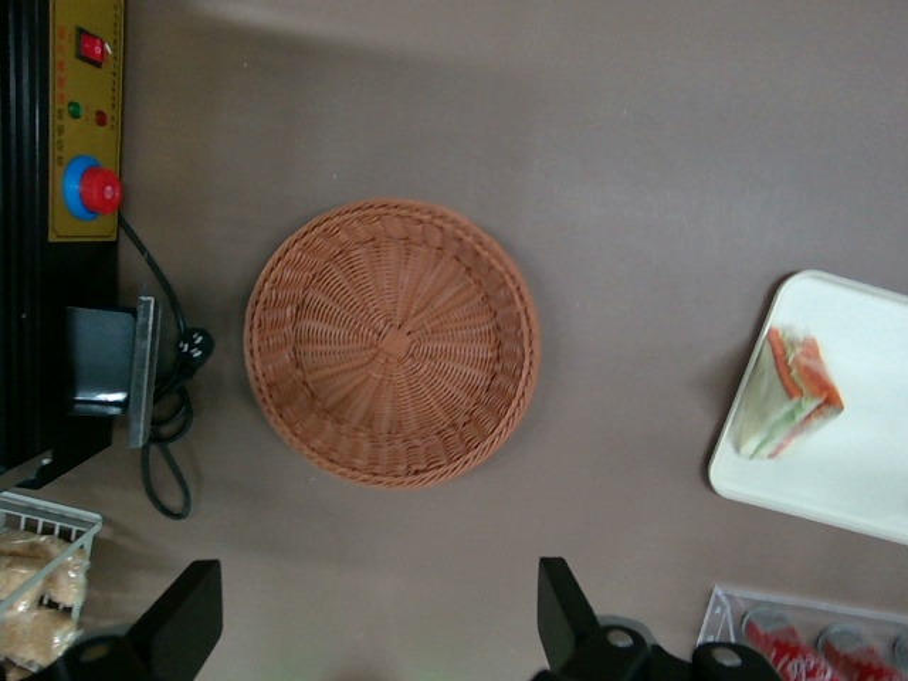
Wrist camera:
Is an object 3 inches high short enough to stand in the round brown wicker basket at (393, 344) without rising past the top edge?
no
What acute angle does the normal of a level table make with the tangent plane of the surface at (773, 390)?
3 degrees
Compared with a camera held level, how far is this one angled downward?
79 degrees
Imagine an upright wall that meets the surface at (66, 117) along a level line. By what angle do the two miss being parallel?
0 degrees
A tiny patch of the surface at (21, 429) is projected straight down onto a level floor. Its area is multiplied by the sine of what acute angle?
26 degrees
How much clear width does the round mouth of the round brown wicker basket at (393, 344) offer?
11 inches
